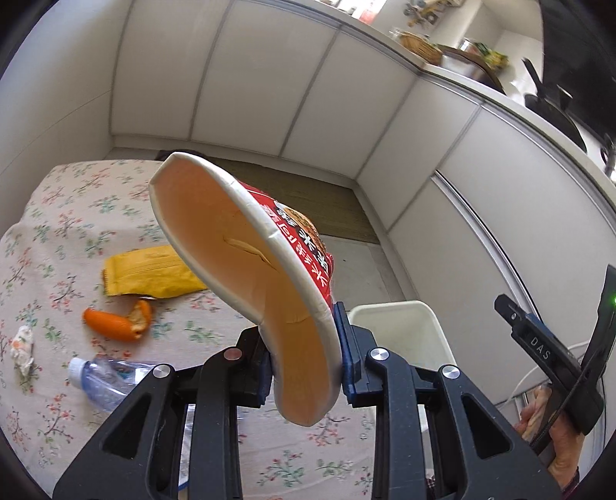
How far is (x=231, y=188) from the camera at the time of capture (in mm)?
67

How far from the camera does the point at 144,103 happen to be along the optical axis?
2.029 feet

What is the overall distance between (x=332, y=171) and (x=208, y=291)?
0.951 m

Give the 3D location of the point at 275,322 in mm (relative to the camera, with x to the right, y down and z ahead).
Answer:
(-11, 24, 79)

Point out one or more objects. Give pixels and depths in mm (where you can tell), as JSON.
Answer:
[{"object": "squashed instant noodle cup", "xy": [246, 269], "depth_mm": 86}, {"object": "floral tablecloth", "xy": [58, 239]}]

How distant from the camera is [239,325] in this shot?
0.863ft

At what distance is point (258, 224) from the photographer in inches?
2.65

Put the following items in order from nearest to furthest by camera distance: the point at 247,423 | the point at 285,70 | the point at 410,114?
the point at 247,423
the point at 285,70
the point at 410,114

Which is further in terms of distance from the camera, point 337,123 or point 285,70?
point 337,123

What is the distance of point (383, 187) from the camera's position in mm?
945

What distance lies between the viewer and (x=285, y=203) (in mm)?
909

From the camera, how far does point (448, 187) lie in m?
0.638

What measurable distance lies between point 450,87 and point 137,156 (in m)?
1.270

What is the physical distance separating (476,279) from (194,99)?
111.0 centimetres

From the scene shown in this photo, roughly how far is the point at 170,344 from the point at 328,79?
94.6 cm

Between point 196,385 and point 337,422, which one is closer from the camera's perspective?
point 196,385

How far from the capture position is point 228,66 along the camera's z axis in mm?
619

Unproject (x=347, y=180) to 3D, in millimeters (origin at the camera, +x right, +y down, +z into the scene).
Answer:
(199, -362, 1153)
